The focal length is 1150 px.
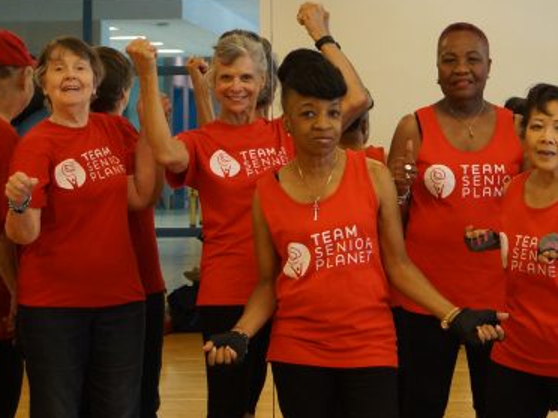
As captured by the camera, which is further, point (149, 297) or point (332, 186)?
point (149, 297)

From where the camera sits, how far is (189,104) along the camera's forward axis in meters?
3.92

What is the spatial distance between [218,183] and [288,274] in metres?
0.74

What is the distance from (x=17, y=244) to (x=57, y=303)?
11.7 inches

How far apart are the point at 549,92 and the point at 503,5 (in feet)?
3.36

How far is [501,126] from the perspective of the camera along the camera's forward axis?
3539 mm

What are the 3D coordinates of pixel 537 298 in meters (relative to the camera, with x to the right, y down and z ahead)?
(0.69, 0.24, 3.04)

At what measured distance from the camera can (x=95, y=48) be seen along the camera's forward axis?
3974 millimetres

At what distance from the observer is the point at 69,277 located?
3.63 m

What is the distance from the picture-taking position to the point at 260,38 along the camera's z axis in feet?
12.7

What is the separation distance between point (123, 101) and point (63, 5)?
419 mm

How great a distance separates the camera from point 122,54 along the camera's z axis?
3980 mm

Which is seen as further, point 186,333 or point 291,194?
point 186,333

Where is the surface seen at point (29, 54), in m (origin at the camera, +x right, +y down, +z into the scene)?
(-0.83, -0.52, 4.01)

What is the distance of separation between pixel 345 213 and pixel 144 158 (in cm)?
94

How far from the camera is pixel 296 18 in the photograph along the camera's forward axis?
13.3 ft

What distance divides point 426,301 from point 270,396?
111 centimetres

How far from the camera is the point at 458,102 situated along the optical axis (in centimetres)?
356

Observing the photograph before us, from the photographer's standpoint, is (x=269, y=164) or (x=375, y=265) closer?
(x=375, y=265)

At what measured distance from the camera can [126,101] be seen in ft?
12.9

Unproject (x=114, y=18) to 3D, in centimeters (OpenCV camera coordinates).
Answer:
(-56, -66, 404)
